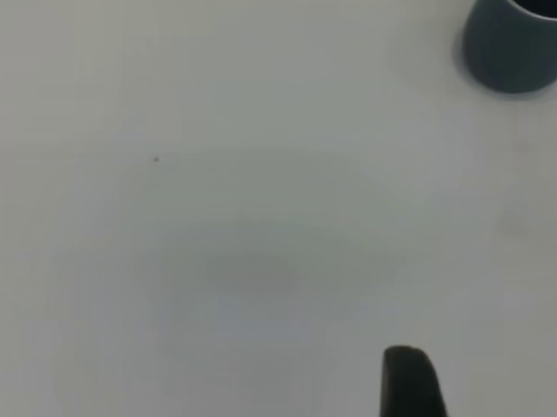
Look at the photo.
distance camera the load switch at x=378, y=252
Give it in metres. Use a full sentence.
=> I can't tell, because I don't see any load switch.
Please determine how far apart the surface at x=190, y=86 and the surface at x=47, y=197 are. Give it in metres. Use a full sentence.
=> The distance separating the surface at x=190, y=86 and the surface at x=47, y=197 is roughly 0.152 meters.
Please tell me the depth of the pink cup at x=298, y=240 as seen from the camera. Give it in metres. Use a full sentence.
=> I don't see the pink cup anywhere in the frame.
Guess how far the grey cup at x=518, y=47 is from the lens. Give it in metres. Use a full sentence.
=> The grey cup at x=518, y=47 is at a depth of 0.539 meters.
